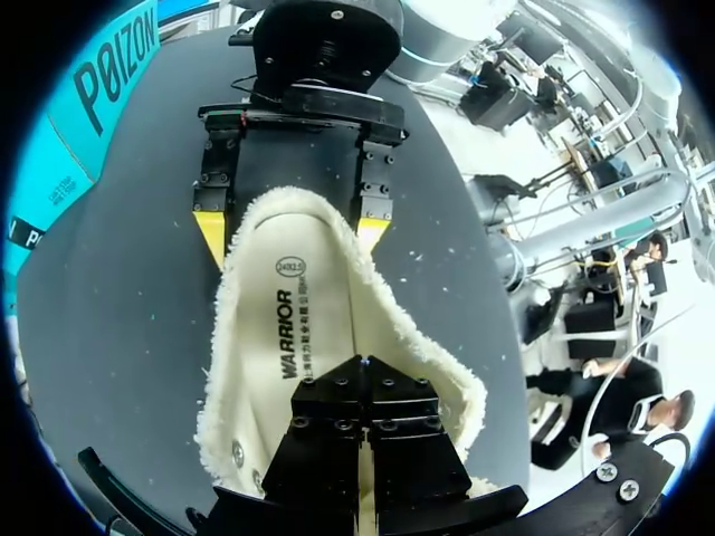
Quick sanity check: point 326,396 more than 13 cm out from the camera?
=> nope
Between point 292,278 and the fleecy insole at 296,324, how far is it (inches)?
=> Roughly 1.0 in in a straight line.
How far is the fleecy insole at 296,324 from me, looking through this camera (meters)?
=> 0.130 m or so.
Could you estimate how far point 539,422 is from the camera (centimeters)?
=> Depth: 116.1 cm.
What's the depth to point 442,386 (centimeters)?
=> Estimated at 7.7 cm.
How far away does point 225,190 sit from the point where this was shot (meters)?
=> Around 0.107 m.
